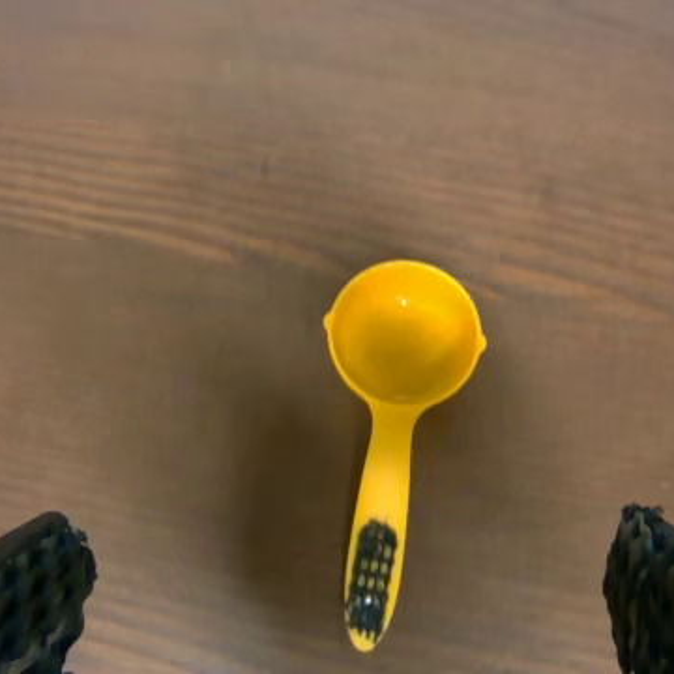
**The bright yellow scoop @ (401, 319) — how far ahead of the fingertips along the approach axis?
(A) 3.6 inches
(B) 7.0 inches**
(B) 7.0 inches

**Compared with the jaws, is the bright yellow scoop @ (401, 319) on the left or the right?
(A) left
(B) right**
(B) right

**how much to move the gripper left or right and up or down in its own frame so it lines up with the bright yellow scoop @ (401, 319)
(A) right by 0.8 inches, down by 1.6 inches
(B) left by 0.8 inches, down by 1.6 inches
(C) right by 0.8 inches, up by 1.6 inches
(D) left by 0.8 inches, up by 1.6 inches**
(A) right by 0.8 inches, down by 1.6 inches

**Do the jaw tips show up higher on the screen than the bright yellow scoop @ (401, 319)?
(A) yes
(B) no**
(B) no

